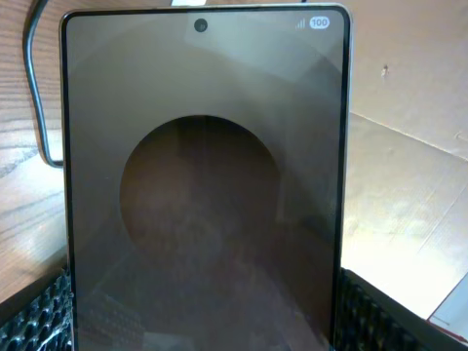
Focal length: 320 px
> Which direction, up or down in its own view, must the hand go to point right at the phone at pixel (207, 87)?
up
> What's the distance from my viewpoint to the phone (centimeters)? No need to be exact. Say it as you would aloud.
eight centimetres
